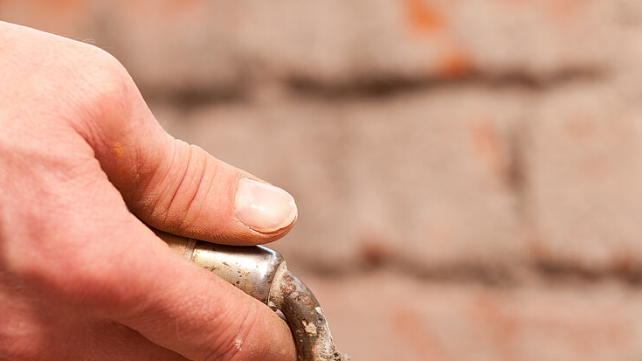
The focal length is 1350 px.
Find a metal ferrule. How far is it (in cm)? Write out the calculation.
Location: (234, 264)
Edges: (153, 232), (273, 280)
Span in pixels = sqrt((273 - 153)**2 + (280 - 232)**2) = 129 px
Physical span ~ 3.2 cm
Depth = focal length * physical span / span in pixels = 1350 * 3.2 / 129 = 33.5 cm
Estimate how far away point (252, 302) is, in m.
0.331
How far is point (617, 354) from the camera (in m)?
0.485
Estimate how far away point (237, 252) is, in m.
0.335
